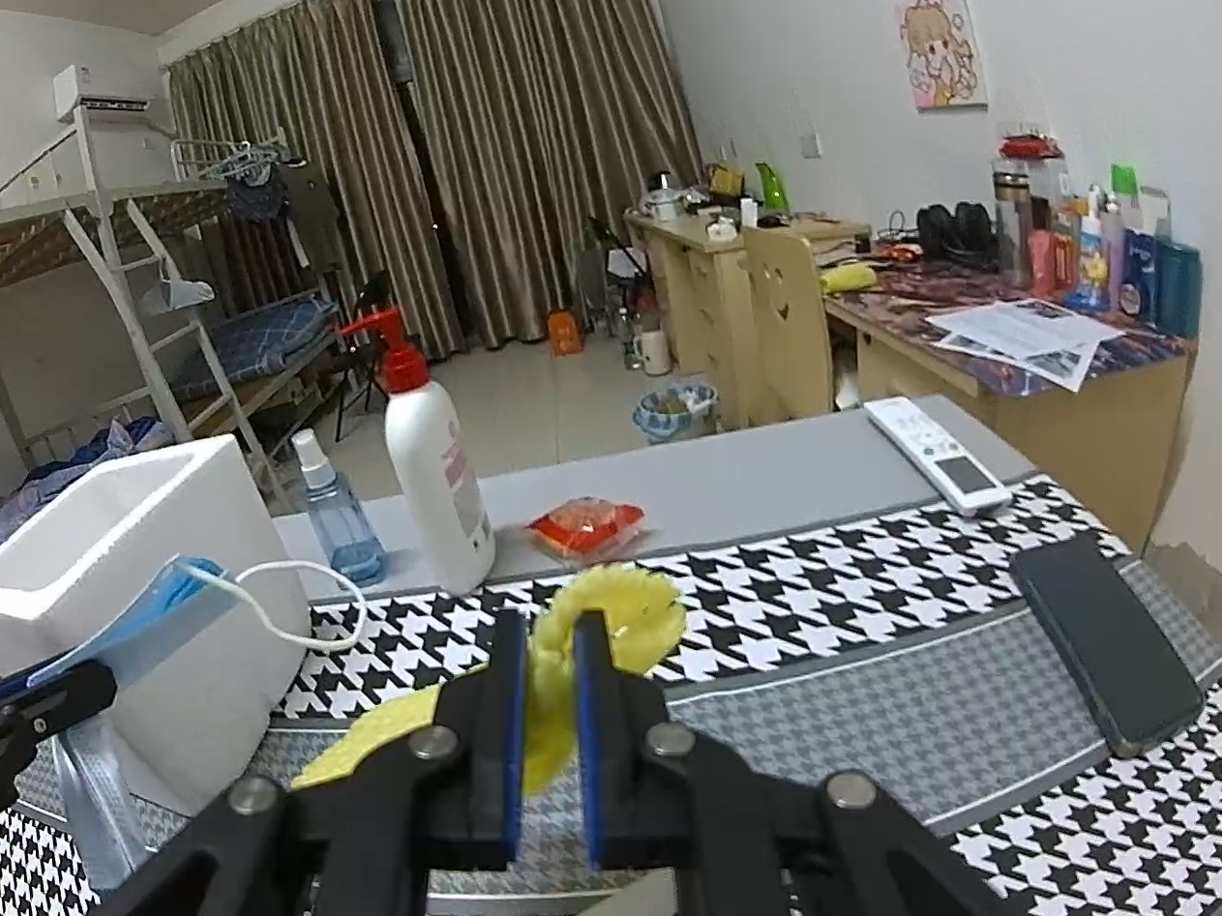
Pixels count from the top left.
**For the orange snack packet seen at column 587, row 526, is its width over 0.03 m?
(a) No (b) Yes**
b

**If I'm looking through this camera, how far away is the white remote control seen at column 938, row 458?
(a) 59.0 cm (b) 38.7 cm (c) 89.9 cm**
b

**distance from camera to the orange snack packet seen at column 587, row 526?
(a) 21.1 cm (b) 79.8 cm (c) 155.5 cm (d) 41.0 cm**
d

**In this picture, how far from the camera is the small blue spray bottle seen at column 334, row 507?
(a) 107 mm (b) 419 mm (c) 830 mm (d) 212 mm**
b

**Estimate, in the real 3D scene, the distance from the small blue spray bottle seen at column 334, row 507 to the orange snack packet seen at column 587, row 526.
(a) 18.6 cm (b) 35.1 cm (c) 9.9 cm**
a

